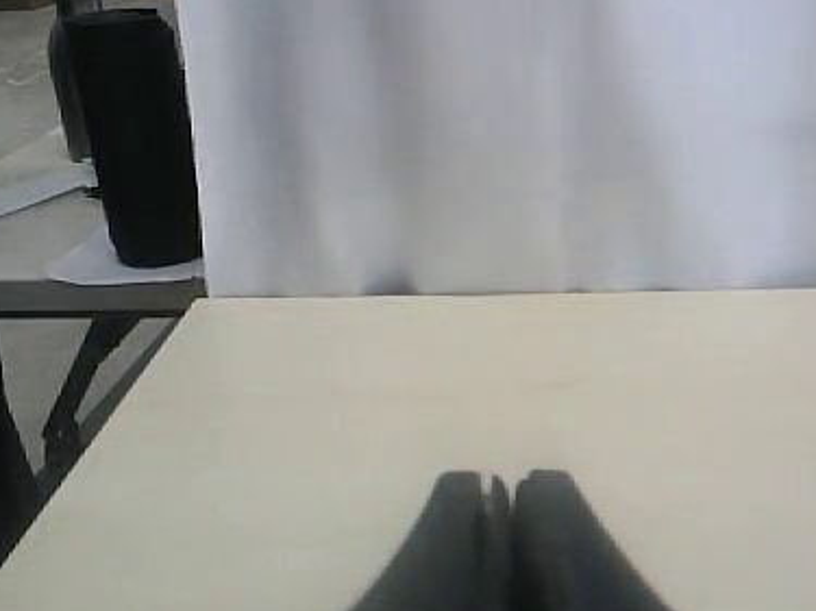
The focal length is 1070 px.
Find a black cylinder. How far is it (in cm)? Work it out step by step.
Position in the image: (122, 51)
Edges: (115, 12), (168, 263)
Size in the image = √((168 - 115)² + (263 - 12)²) = 257 px
Actual size ≈ 16.5 cm
Depth = focal length × actual size / size in the image = 1070 × 16.5 / 257 = 68.7 cm
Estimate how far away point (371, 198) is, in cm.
65.6
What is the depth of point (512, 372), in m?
0.598
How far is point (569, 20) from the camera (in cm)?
60.2
